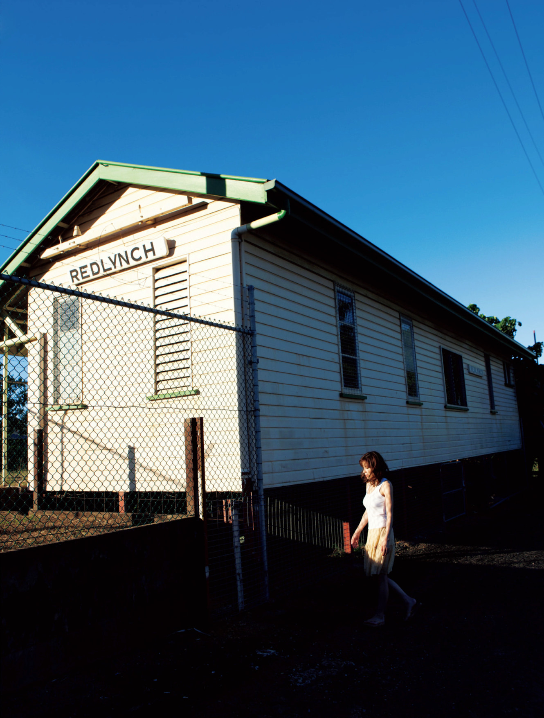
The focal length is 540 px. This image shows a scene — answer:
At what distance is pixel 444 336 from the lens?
47.1ft

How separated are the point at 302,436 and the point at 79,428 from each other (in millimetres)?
3433

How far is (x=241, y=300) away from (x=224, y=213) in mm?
1185

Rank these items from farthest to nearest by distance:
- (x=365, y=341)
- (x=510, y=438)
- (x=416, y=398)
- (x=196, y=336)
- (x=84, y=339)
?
1. (x=510, y=438)
2. (x=416, y=398)
3. (x=365, y=341)
4. (x=84, y=339)
5. (x=196, y=336)

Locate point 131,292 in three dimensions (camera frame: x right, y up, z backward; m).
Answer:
(-2.02, 0.96, -7.82)

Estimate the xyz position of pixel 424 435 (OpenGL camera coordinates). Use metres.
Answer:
(3.38, -1.69, -11.99)

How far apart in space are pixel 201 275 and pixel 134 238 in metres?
1.66

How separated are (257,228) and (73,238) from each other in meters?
3.54

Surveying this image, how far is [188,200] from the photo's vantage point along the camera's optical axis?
7215 millimetres

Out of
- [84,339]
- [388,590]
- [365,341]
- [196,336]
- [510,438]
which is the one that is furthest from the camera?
[510,438]

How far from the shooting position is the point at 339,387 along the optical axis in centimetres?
862

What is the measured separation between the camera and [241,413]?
6457mm

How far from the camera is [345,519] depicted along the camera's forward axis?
855 cm

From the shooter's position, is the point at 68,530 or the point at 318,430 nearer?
the point at 68,530

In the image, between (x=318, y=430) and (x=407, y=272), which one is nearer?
(x=318, y=430)

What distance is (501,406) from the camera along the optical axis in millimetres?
19375

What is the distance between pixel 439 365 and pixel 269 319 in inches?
310

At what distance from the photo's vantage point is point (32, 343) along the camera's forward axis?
939 cm

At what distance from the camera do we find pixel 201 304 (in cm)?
699

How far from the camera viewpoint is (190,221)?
287 inches

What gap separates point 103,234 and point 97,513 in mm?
4162

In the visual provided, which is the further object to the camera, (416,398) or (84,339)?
(416,398)

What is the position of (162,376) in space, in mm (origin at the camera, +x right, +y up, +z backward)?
(-1459, -233, -7254)
